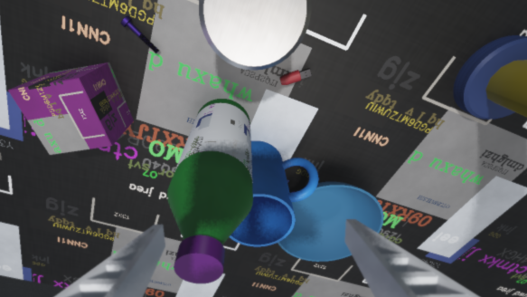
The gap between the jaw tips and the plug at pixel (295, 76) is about 22.8 centimetres.
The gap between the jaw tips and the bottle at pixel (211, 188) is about 9.6 centimetres.
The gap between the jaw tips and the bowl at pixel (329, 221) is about 35.7 centimetres.
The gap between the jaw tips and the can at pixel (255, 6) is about 14.0 centimetres.
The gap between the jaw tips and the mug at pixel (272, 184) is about 18.0 centimetres.
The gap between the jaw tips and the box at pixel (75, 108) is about 24.1 centimetres.
